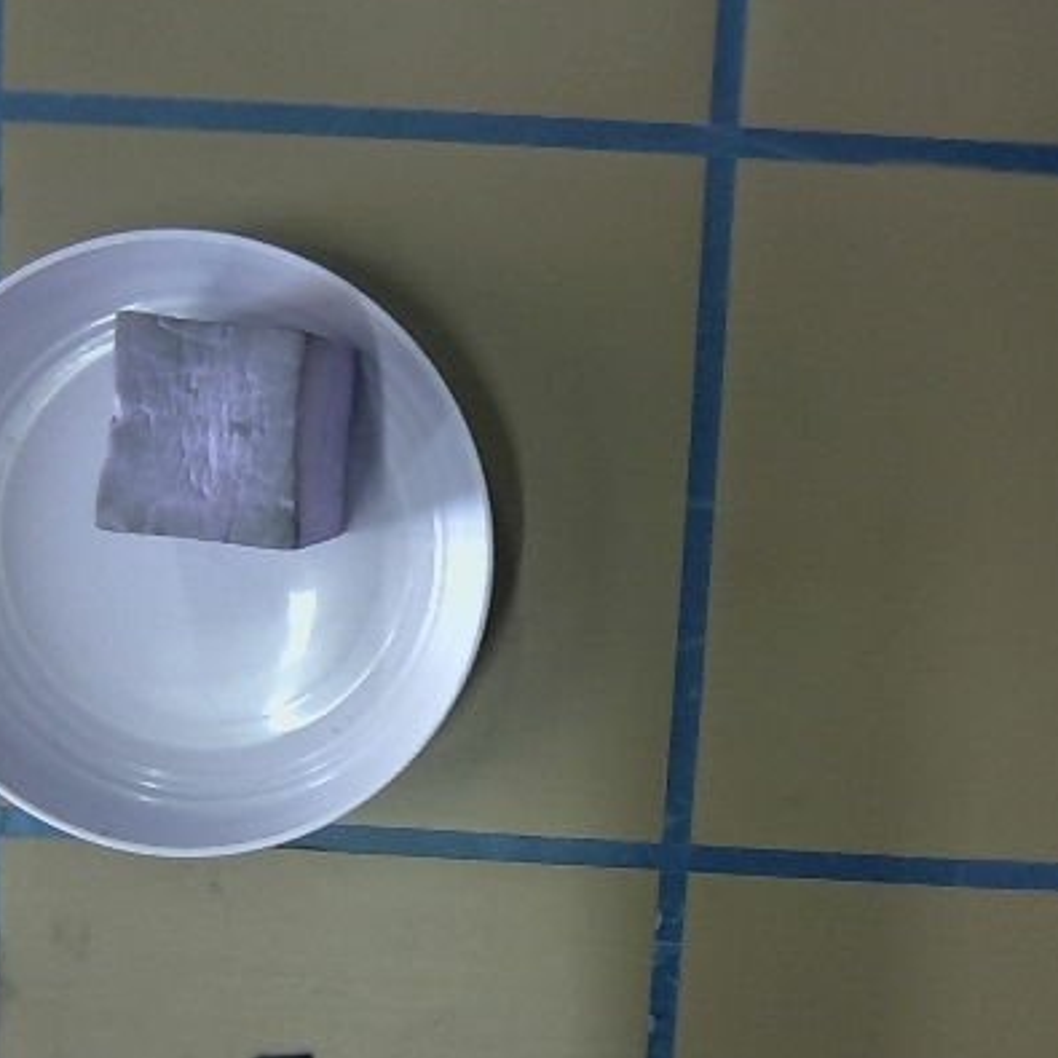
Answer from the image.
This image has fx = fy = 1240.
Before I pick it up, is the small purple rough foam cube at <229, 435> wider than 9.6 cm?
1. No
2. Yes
1
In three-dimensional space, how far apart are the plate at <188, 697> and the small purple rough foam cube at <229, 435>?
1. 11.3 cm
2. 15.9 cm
1
